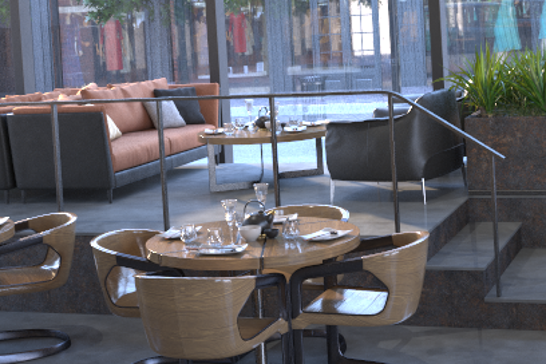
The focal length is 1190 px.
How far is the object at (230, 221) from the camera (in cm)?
583.2
